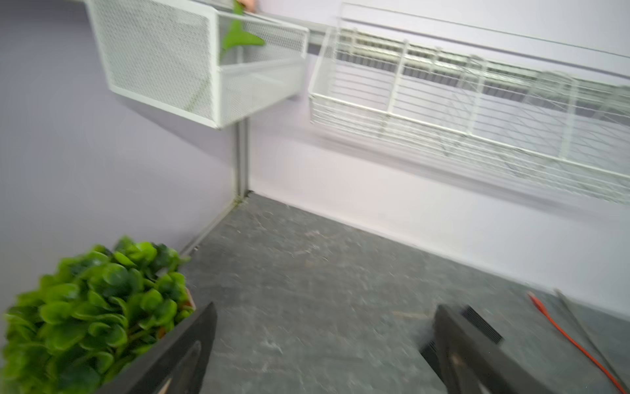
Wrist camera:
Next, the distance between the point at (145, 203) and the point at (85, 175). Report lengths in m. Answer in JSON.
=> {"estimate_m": 0.10}
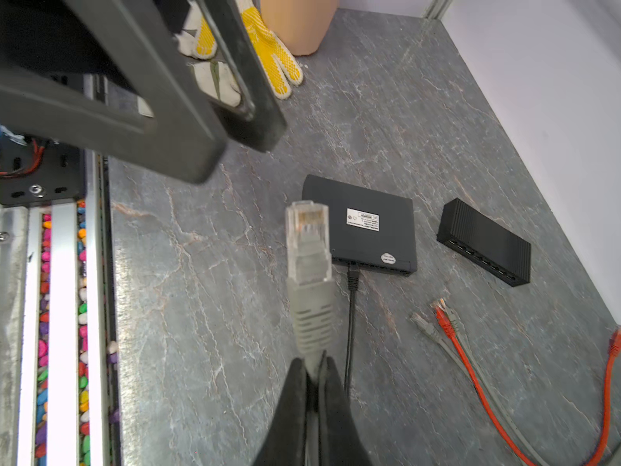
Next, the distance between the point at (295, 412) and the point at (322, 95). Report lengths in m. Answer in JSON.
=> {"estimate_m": 0.45}
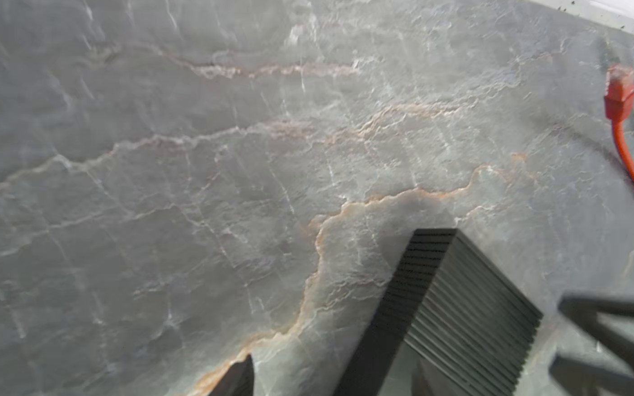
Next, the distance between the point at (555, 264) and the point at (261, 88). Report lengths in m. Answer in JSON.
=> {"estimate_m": 0.20}
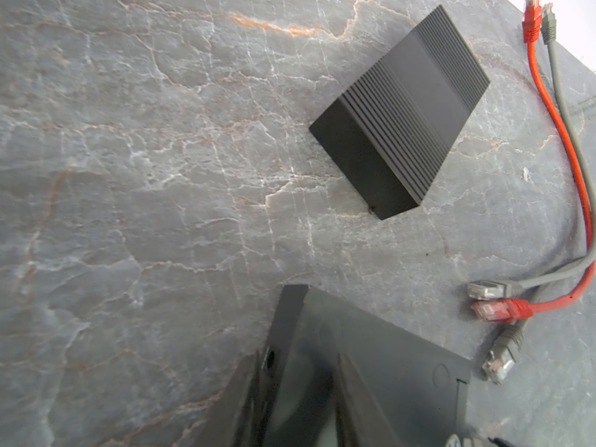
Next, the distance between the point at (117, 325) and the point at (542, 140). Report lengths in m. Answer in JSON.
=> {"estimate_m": 0.40}
